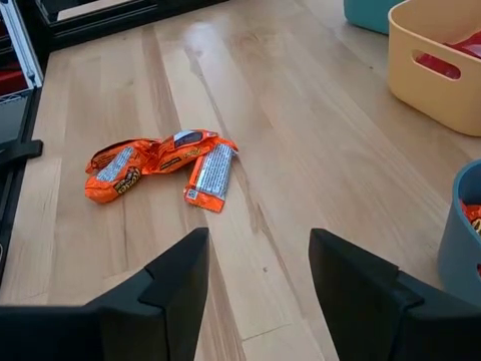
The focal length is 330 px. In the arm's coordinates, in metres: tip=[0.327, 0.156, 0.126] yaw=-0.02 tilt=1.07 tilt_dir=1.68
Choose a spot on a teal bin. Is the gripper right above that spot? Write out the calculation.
Teal bin: pixel (366, 15)
Spot straight below the gripper: (295, 342)
Gap right in the picture: about 0.138 m
Gap up in the picture: about 0.382 m
Picture right, in the arm's axes = (cos(yaw), sin(yaw)) = (cos(-0.02), sin(-0.02)) = (1.000, -0.020)
Picture up, in the arm's axes = (-sin(yaw), cos(yaw)) = (0.020, 1.000)
Move = gap right * picture right + gap up * picture up = 0.138 * (1.000, -0.020) + 0.382 * (0.020, 1.000) = (0.146, 0.379) m
Target = tip + move = (0.327, 0.156) + (0.146, 0.379) = (0.473, 0.535) m
Length of the move = sqrt(0.146^2 + 0.379^2) = 0.406 m
Lined up (within 0.02 m)? 0.406 >= 0.02, so no
